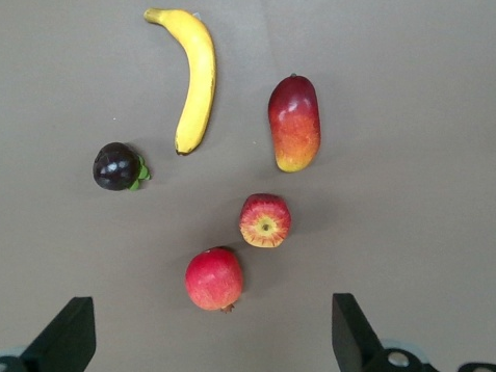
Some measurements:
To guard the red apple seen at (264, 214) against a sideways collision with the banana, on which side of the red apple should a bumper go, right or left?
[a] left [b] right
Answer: a
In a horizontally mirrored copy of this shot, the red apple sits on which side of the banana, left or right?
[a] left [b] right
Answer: a
